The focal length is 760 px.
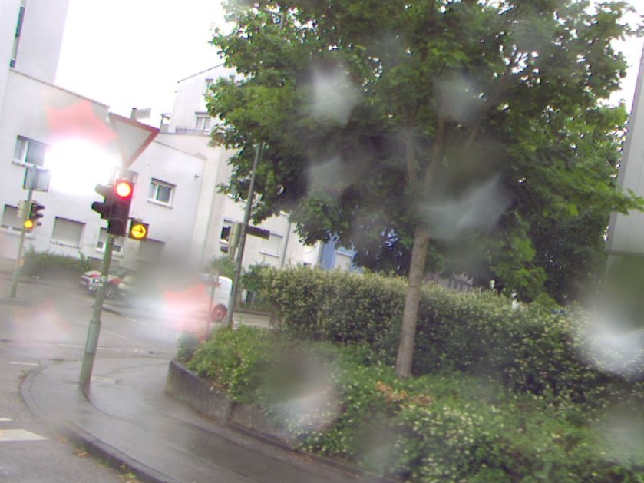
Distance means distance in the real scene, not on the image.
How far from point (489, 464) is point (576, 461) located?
0.79 metres

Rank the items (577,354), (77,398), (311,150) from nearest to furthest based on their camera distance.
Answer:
(577,354), (311,150), (77,398)

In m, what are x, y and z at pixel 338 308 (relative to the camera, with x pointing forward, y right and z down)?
(11.28, 0.25, 0.96)

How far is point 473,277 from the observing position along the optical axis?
2344cm

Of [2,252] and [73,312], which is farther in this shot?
[2,252]

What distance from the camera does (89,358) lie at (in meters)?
16.8

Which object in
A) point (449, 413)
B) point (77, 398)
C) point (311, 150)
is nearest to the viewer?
point (449, 413)

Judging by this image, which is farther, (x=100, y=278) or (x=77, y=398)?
(x=100, y=278)

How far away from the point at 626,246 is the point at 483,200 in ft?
32.4

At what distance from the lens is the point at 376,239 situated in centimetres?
1652

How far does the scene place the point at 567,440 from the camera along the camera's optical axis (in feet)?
22.1

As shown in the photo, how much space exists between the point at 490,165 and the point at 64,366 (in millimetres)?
8583

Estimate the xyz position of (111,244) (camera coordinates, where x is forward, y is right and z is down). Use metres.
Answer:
(43.47, -11.43, 0.24)

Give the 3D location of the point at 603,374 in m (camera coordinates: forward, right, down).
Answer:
(7.36, 2.86, 1.29)

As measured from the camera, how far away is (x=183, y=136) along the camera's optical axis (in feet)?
162

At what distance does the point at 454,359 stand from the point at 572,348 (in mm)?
1929

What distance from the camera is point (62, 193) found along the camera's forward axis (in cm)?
4075

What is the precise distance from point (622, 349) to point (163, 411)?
20.0ft

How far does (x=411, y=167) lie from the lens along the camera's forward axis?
368 inches

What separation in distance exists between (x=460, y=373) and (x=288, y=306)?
4660 millimetres

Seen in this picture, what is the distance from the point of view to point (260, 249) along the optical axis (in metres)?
50.1

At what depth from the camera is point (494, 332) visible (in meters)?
8.80

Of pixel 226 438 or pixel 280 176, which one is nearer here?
pixel 226 438
